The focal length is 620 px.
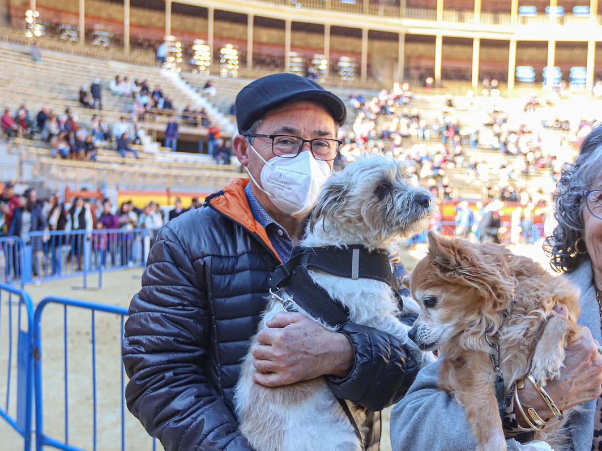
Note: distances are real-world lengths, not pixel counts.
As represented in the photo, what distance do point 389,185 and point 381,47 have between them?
145 feet

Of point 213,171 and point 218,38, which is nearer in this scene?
point 213,171

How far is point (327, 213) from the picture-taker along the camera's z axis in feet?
6.48

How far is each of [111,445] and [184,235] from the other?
3.81 meters

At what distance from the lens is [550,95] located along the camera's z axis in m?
38.3

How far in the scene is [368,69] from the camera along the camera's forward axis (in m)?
44.0

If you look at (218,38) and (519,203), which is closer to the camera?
(519,203)

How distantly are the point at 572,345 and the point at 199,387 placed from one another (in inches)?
39.1

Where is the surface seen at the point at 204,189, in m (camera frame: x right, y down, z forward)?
(-3.45, -1.24, 22.31)

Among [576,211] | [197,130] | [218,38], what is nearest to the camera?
[576,211]

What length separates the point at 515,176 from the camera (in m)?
29.1

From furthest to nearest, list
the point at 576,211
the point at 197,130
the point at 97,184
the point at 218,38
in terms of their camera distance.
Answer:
the point at 218,38
the point at 197,130
the point at 97,184
the point at 576,211

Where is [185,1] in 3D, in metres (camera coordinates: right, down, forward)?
(-6.82, -13.13, 37.84)

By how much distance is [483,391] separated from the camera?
1.50m

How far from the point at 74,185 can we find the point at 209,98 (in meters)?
16.1

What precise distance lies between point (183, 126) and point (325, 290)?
2779 cm

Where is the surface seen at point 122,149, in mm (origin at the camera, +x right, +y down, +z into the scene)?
(-6543, -2769, 23147)

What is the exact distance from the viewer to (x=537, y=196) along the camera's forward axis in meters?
25.3

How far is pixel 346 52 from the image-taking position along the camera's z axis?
4365 cm

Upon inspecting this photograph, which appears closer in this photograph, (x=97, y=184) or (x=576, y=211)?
(x=576, y=211)

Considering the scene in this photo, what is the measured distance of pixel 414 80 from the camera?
4419 centimetres

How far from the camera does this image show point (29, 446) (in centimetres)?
417

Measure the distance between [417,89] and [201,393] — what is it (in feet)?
135
